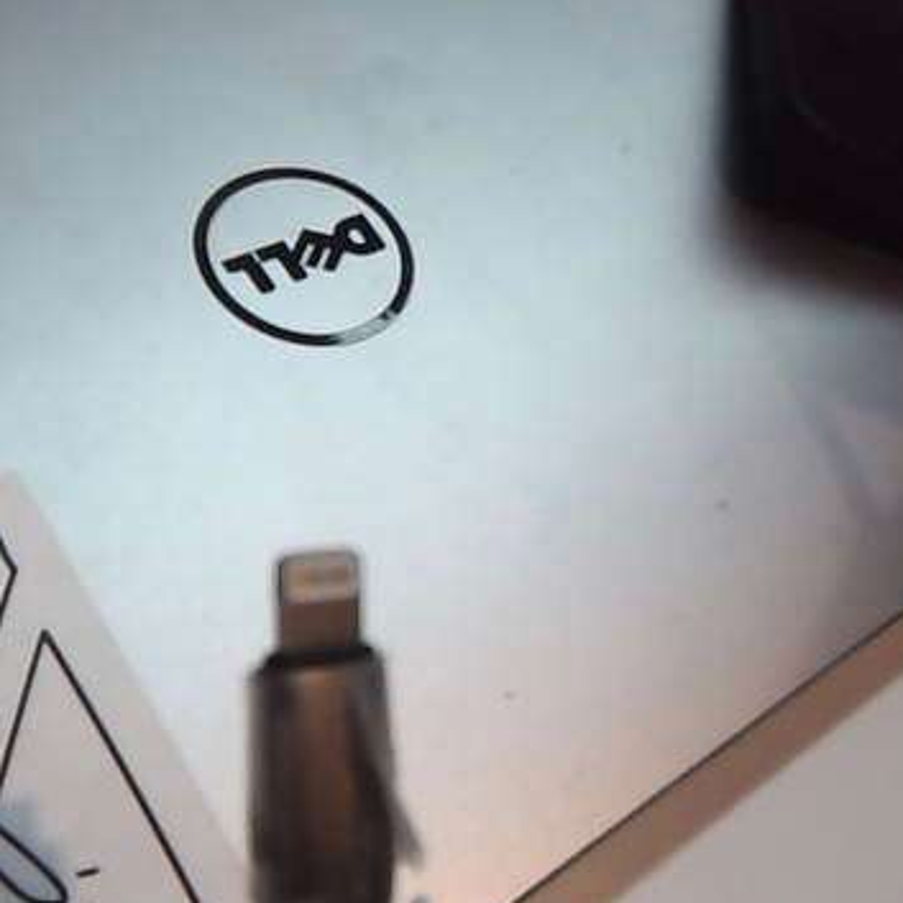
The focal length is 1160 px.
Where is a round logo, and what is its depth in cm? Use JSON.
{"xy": [303, 254], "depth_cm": 21.4}
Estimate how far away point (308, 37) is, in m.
0.240
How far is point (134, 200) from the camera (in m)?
0.209
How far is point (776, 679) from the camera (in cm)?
20.0
